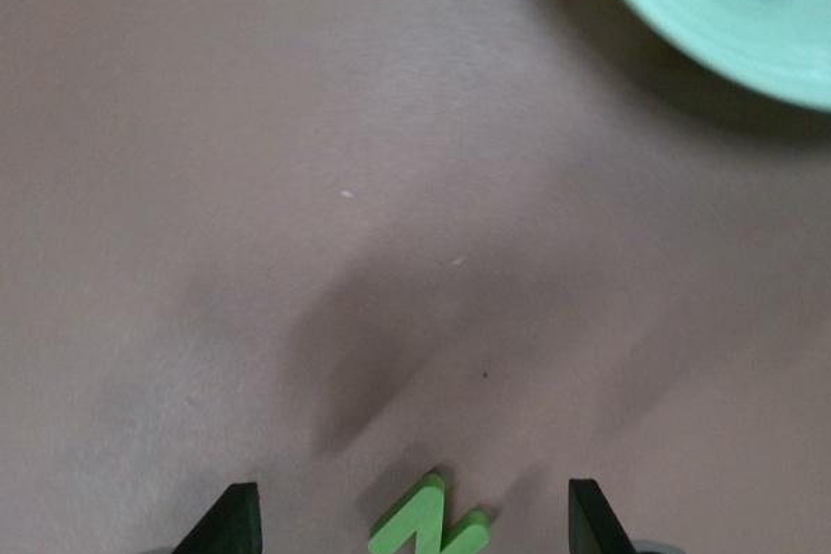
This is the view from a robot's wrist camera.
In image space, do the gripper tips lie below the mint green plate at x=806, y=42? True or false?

True.

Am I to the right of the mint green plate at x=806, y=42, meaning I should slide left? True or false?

False.

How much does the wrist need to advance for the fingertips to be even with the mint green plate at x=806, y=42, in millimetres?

Still 5 millimetres.

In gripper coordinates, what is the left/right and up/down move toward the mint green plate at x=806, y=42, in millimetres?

You'd move 114 millimetres to the right and 133 millimetres up.

